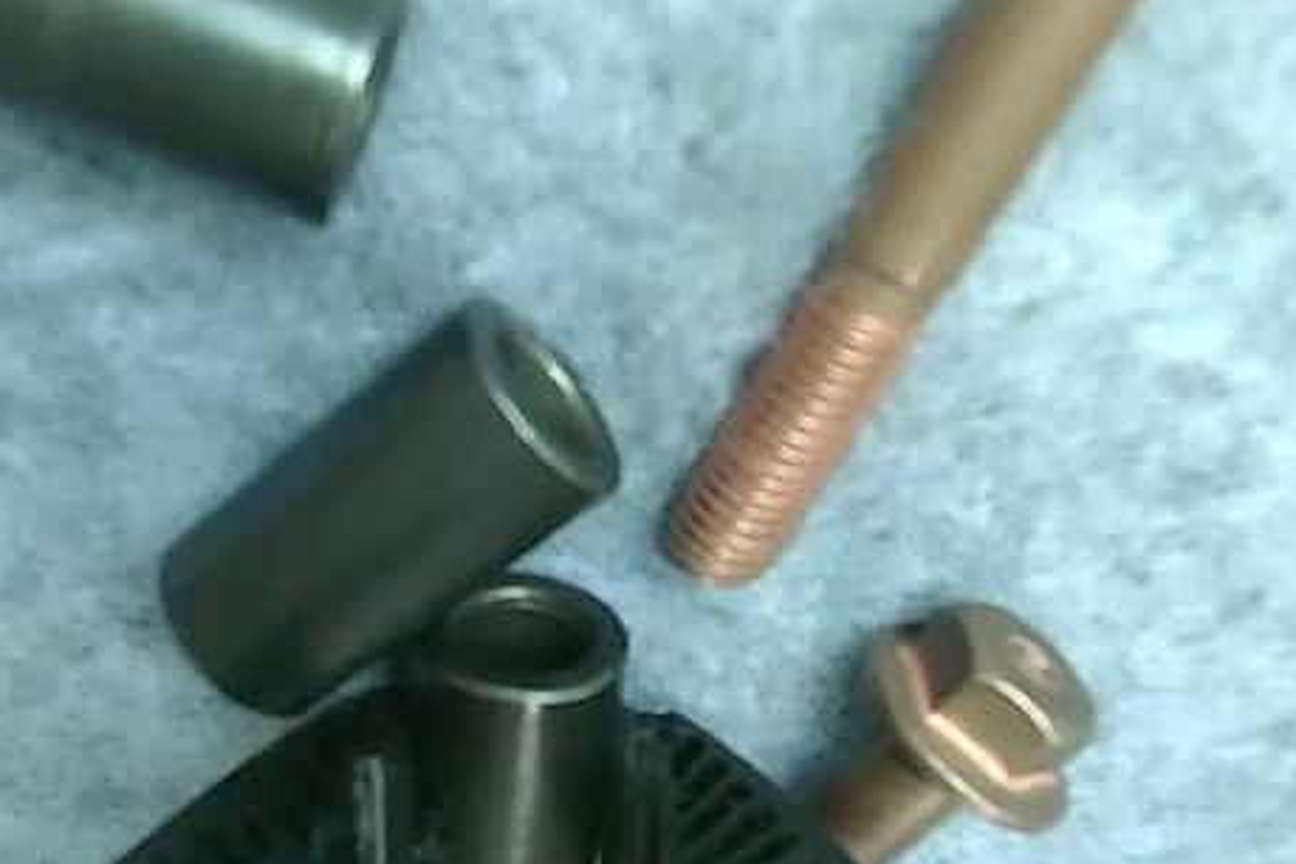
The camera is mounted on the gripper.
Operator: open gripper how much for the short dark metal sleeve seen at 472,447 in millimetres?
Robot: About 17 millimeters.
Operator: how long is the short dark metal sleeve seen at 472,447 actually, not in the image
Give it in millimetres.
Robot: About 37 millimeters.
